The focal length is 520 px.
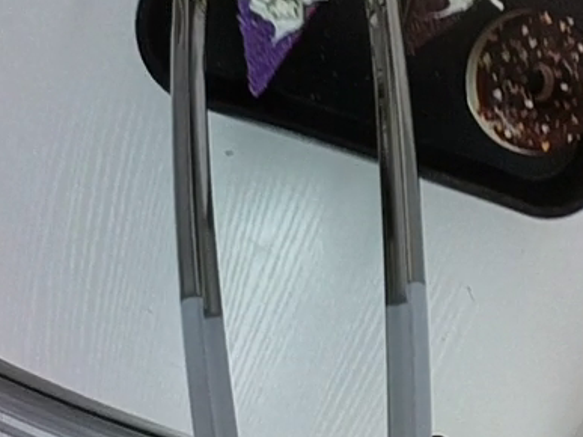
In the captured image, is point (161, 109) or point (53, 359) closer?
point (161, 109)

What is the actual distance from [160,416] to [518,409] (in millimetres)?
221

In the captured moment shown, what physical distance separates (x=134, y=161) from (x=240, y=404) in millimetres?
150

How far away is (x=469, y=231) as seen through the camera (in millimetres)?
258

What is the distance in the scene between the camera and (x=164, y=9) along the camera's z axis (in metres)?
0.220

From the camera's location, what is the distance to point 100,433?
0.297m

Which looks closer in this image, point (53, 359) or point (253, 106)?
point (253, 106)

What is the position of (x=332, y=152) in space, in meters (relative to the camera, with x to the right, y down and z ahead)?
(0.020, -0.032, 0.250)

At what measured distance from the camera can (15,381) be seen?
29.6 cm

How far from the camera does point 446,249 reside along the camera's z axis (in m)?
0.261

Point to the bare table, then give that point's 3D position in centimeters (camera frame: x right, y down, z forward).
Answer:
(33, 216), at (-14.3, 0.0, 26.4)

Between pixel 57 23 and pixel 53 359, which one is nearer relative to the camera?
pixel 57 23

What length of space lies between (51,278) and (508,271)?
10.00 inches

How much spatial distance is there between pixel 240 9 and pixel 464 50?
110mm

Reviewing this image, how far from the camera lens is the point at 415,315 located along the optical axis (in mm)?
87

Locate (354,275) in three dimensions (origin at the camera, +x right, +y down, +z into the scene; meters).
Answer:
(0.033, 0.029, 0.266)

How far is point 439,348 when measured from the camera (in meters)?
0.276

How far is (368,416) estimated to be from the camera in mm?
290
